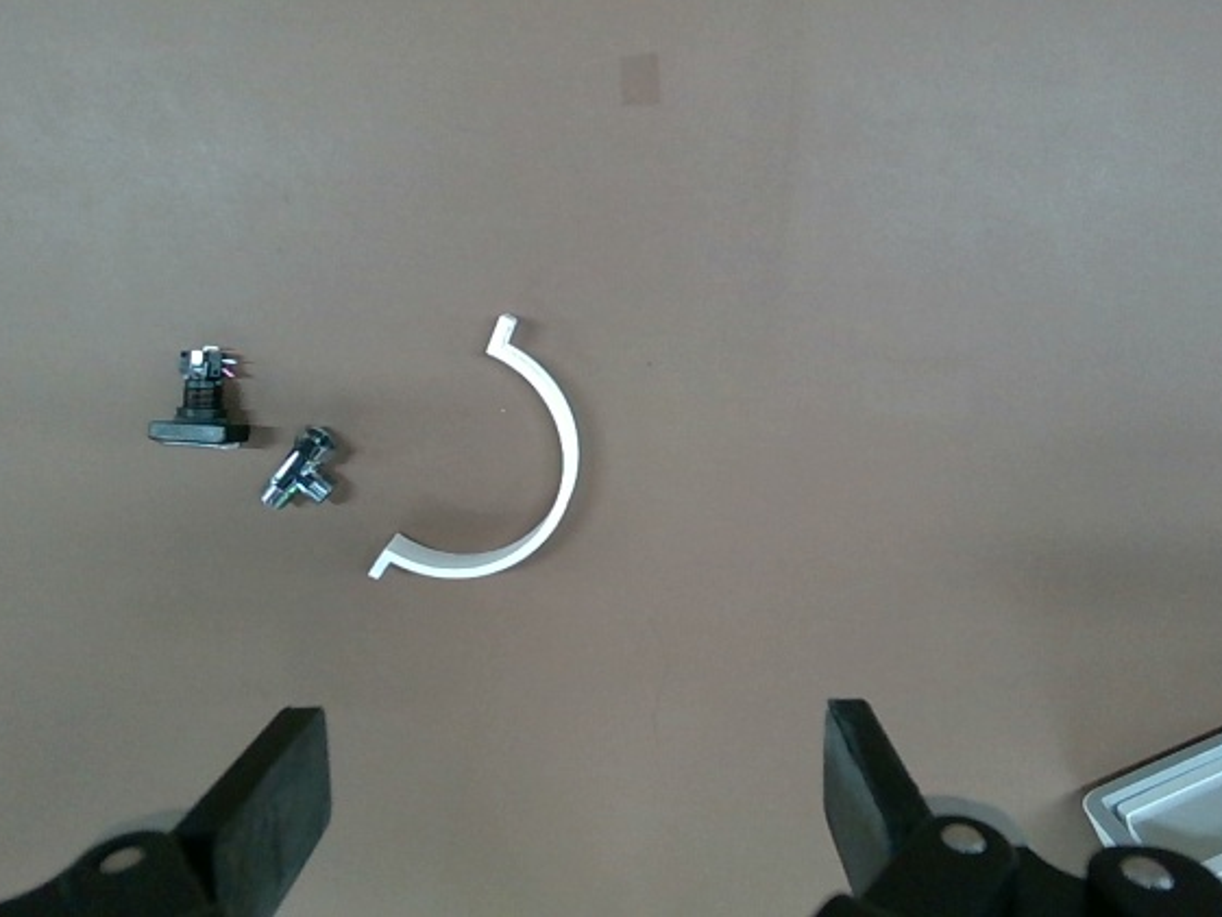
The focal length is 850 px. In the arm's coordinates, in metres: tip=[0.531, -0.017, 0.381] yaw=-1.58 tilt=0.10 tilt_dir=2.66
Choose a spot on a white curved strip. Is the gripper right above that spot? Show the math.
White curved strip: pixel (569, 456)
Spot straight below the gripper: (644, 395)
Error right in the image ≈ -0.049 m
Error up in the image ≈ -0.037 m
Image right, in the arm's axes = (cos(yaw), sin(yaw)) = (cos(-1.58), sin(-1.58)) = (-0.009, -1.000)
Image up, in the arm's axes = (-sin(yaw), cos(yaw)) = (1.000, -0.009)
Move = error right × image right + error up × image up = -0.049 × (-0.009, -1.000) + (-0.037) × (1.000, -0.009) = (-0.037, 0.049) m
New position = tip + move = (0.531, -0.017) + (-0.037, 0.049) = (0.494, 0.032) m
Length of the move = √((-0.037)² + 0.049²) = 0.061 m
Lined up (within 0.02 m)? 0.061 ≥ 0.02, so no
